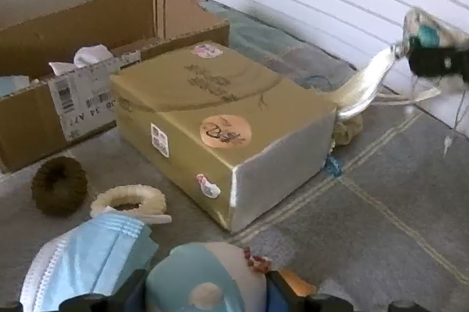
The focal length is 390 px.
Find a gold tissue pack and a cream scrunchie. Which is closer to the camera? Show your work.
Gold tissue pack: at (222, 130), depth ≈ 22.0 cm
Cream scrunchie: at (129, 197), depth ≈ 25.2 cm
Comparison: 22.0 < 25.2
Closer: gold tissue pack
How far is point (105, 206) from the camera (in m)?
0.243
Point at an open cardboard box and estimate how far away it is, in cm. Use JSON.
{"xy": [66, 83], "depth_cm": 26.1}
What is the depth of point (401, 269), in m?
0.222
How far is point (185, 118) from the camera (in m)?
0.227
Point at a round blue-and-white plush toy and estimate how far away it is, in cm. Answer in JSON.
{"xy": [207, 301], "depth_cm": 12.4}
